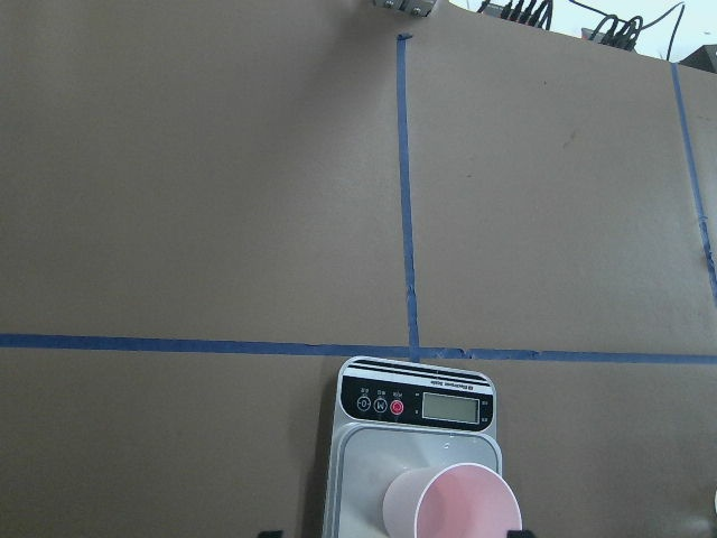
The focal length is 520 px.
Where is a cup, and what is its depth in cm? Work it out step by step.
Position in the image: (462, 499)
Edge pixels: (384, 500), (515, 500)
Span in the image = 515 - 384 = 131 px
True span ≈ 9.5 cm
Distance from the camera = focal length × true span / span in the image = 520 × 9.5 / 131 = 37.7 cm
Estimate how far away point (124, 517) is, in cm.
37.4
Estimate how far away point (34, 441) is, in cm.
36.9
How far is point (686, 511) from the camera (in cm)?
52.3
